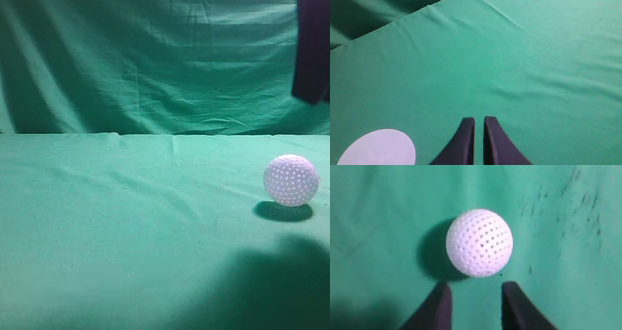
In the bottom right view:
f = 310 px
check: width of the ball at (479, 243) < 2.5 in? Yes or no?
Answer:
Yes.
